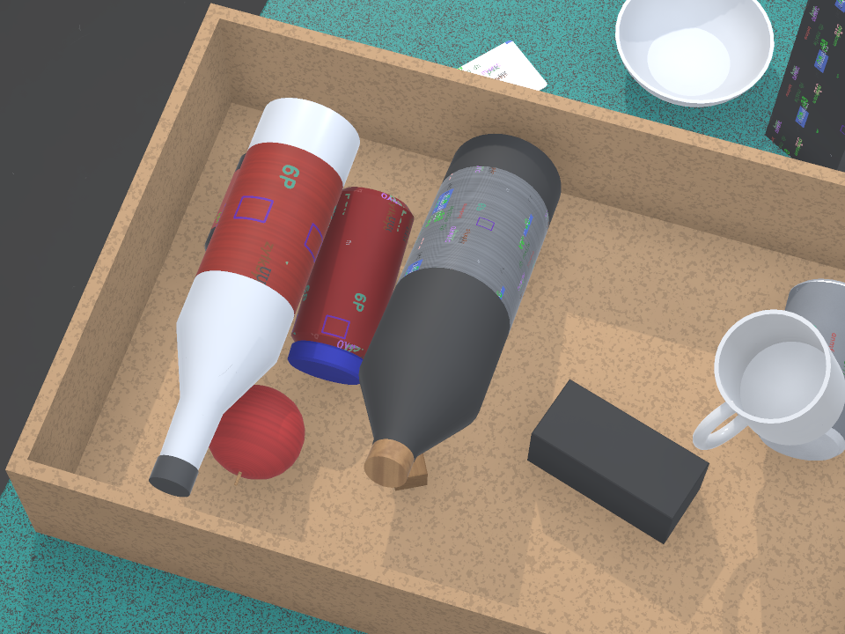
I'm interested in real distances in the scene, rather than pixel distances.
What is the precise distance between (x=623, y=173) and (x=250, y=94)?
30.7cm

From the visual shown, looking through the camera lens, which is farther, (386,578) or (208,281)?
(208,281)

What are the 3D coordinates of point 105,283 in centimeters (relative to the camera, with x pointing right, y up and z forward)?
(-22.4, 2.3, 136.3)

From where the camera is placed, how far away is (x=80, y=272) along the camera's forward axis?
2.554m

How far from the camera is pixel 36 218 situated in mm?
2590

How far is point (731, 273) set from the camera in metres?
1.501

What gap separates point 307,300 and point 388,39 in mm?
288

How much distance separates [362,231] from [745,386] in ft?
0.986

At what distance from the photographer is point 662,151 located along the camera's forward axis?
1435 mm

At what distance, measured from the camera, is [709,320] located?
1.483 meters

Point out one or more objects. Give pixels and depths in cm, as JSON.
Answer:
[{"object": "bottle", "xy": [253, 273], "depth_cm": 135.0}, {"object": "jar", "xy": [350, 284], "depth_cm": 141.2}]

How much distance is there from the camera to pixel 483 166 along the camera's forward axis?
4.698ft

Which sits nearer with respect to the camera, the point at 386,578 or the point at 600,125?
the point at 386,578

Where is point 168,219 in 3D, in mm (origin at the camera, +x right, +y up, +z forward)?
(-195, 75, 1479)

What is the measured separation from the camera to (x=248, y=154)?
1411 millimetres

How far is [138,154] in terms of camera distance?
8.649ft

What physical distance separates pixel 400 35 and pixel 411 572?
0.469 m

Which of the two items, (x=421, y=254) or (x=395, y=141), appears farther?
(x=395, y=141)
